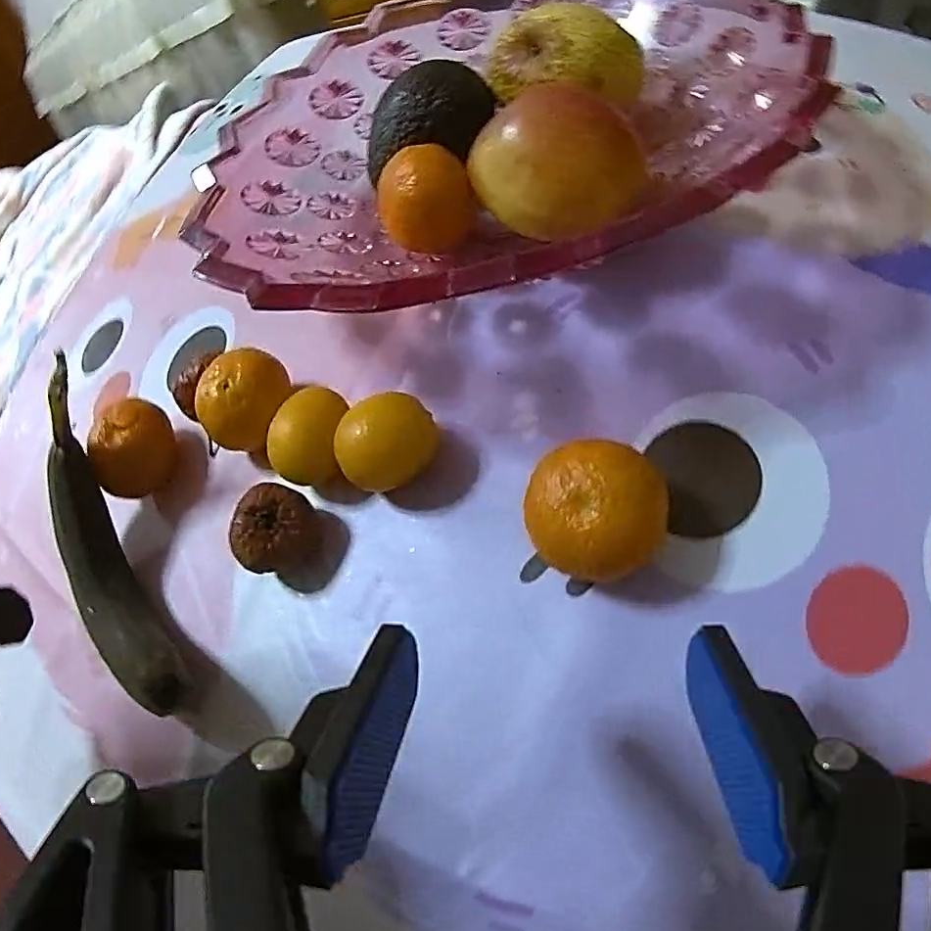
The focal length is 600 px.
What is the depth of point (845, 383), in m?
0.189
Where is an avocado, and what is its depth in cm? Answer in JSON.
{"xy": [438, 101], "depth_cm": 22.3}
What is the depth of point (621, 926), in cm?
13.8
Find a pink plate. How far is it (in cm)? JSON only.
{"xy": [285, 229], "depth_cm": 22.2}
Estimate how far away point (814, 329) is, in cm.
20.0
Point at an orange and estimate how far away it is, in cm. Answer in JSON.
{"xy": [595, 507], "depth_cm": 15.5}
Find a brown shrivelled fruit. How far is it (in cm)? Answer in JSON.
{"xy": [274, 534], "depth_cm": 18.6}
